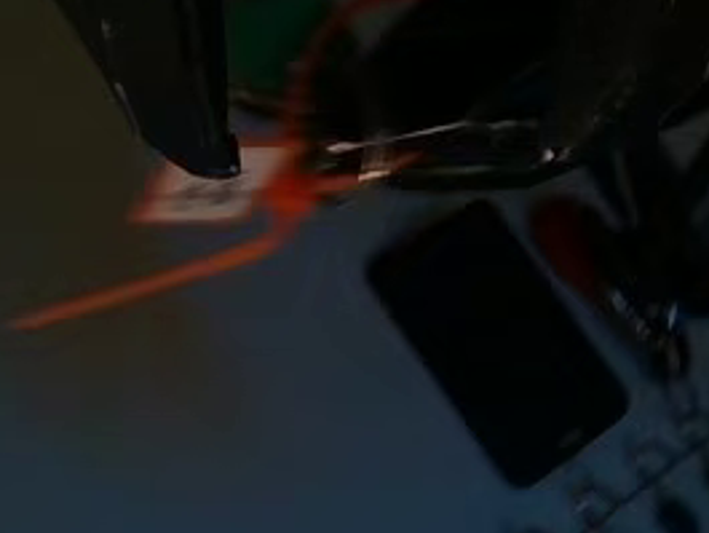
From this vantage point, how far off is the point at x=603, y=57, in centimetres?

About 9 centimetres from the camera.

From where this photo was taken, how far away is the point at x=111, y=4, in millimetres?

79 millimetres, roughly.

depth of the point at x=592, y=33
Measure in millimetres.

90 millimetres from the camera.

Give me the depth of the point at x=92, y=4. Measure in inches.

3 inches from the camera.

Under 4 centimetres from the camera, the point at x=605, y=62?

No.

